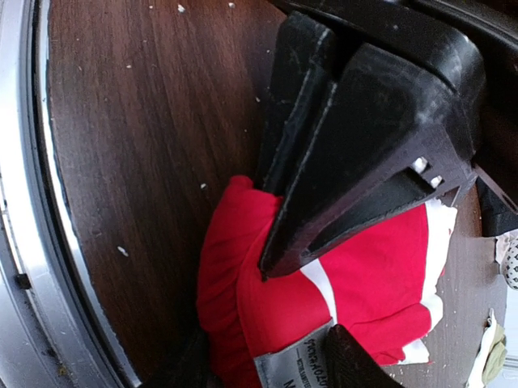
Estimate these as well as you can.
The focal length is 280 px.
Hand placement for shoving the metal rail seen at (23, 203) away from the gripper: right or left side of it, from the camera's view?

right

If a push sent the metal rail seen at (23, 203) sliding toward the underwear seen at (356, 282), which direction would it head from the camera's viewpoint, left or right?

right

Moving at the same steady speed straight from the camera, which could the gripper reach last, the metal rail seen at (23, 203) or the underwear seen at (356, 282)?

the underwear

